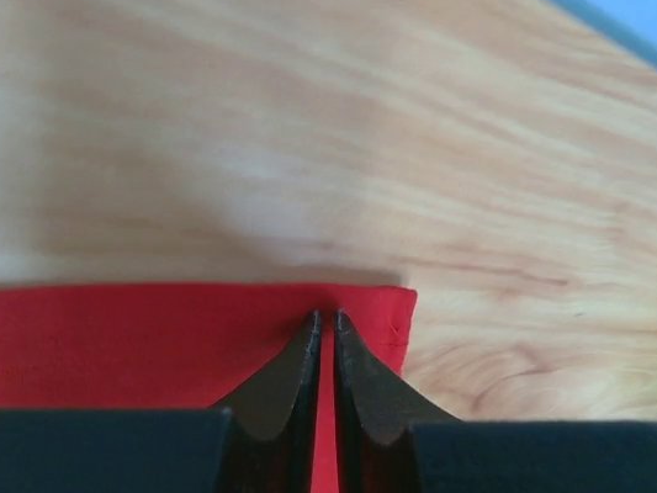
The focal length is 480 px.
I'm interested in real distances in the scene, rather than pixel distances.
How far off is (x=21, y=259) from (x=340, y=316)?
82mm

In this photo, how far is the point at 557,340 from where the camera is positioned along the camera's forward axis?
0.729 feet

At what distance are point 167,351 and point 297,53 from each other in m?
0.086

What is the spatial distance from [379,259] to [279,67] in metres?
0.067

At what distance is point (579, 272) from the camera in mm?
214

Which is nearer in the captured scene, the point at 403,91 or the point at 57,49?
the point at 57,49

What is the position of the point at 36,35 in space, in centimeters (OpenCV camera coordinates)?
(-6.0, -4.3, 9.9)

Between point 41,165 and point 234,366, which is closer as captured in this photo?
point 41,165

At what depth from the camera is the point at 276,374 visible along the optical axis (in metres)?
0.094

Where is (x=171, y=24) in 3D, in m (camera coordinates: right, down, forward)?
(-0.036, -0.051, 0.110)

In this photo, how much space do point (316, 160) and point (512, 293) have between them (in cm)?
10.8

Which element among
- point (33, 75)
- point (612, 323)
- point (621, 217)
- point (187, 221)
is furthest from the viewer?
point (612, 323)

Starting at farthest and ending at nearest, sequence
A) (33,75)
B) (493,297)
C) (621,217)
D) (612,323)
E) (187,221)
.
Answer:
(612,323)
(621,217)
(493,297)
(187,221)
(33,75)

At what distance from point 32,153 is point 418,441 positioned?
0.106m

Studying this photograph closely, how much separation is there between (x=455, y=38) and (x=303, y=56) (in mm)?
51

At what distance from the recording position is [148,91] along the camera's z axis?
11.2 cm

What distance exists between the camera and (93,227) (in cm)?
11.4

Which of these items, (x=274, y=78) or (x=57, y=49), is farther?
(x=274, y=78)

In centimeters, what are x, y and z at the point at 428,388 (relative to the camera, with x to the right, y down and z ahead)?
(3.9, 5.6, 18.8)

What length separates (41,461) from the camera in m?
0.030

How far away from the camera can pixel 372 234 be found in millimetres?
154

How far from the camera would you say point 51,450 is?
3.1 cm

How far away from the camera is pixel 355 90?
136mm
